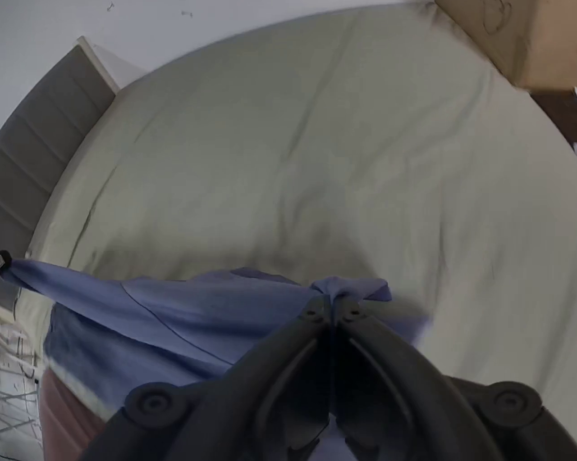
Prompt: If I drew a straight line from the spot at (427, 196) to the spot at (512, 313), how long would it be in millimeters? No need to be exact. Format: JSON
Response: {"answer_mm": 165}

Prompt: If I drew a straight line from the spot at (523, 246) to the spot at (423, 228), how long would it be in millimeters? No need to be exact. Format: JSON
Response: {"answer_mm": 122}

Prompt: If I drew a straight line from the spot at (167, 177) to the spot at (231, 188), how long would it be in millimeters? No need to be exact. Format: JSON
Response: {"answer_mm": 165}

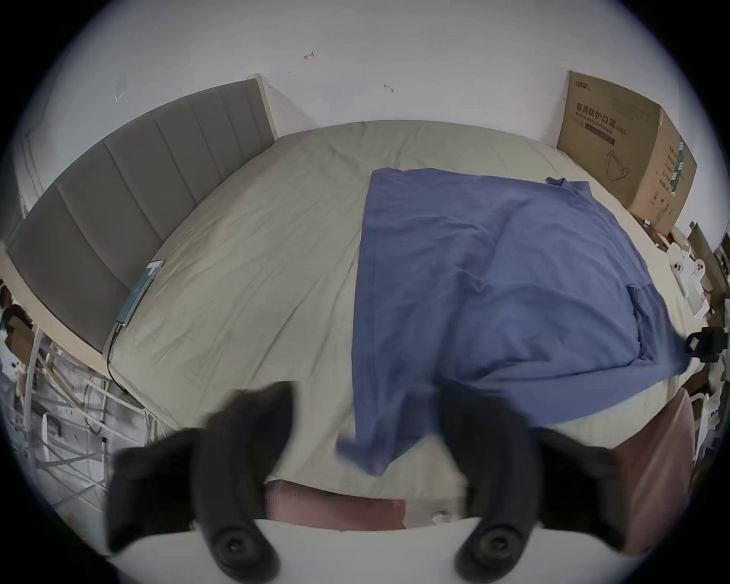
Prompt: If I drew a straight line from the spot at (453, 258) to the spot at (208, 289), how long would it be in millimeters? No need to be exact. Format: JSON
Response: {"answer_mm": 328}

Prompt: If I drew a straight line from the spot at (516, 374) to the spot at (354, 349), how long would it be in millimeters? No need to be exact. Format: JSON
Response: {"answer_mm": 146}

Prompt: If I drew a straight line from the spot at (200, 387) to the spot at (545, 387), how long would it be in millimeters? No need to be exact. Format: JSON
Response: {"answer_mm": 334}

